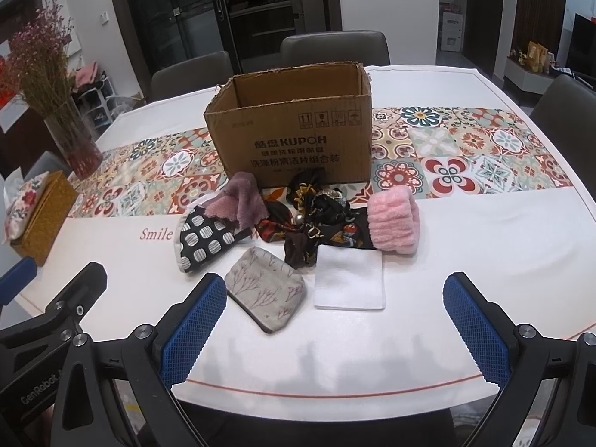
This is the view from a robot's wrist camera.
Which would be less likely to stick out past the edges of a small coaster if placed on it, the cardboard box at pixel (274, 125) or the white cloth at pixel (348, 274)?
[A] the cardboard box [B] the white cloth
B
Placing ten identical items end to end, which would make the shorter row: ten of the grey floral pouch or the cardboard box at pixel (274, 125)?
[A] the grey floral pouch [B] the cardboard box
A
